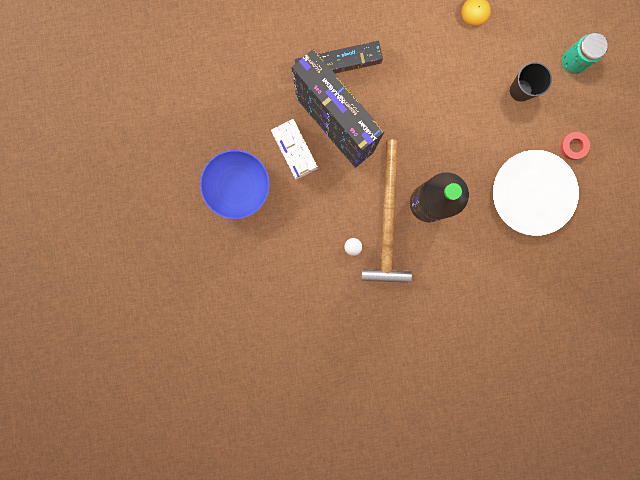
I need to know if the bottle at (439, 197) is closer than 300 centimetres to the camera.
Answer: yep
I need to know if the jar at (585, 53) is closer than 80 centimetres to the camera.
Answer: nope
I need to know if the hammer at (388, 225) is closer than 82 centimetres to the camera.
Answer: nope
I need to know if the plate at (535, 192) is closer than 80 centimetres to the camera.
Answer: nope
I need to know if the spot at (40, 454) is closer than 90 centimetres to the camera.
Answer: nope
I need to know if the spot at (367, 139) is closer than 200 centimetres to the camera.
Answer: yep
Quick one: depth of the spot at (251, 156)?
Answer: 164 centimetres, roughly.
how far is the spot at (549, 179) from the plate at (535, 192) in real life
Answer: About 4 centimetres, straight-line.
